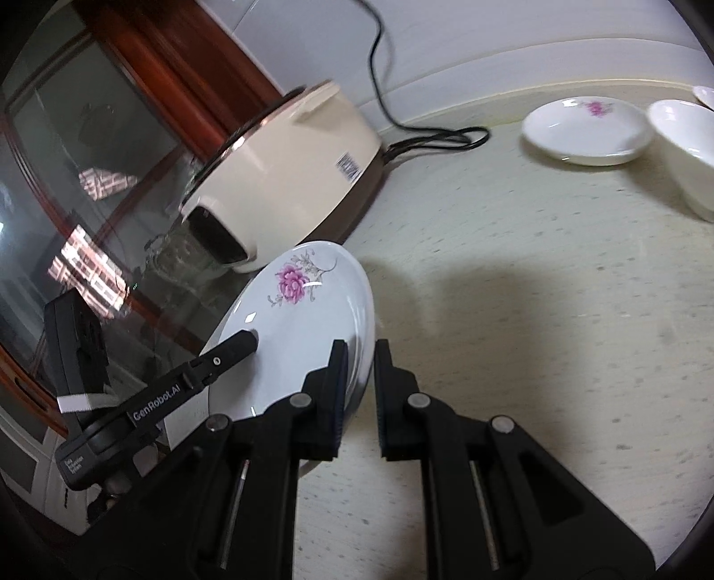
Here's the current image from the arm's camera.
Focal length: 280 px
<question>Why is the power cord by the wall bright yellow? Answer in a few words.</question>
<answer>It isn't yellow; it's black.</answer>
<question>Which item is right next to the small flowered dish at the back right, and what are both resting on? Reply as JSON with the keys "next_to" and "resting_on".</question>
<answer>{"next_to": "white bowl", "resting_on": "countertop"}</answer>
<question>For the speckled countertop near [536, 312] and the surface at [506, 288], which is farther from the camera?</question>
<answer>The surface at [506, 288].</answer>
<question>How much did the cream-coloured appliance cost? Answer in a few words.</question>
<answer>Can't tell from the photo.</answer>
